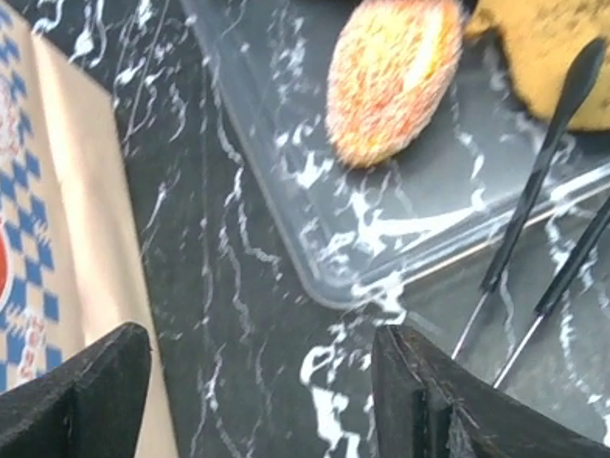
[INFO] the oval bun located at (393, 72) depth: 13.5 inches.
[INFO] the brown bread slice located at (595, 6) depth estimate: 12.8 inches.
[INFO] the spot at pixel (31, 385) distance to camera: 4.1 inches.
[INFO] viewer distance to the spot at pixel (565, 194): 13.6 inches.
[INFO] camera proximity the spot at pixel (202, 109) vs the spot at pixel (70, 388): The spot at pixel (70, 388).
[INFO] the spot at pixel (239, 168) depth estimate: 15.8 inches.
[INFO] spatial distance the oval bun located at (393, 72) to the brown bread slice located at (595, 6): 3.9 inches.
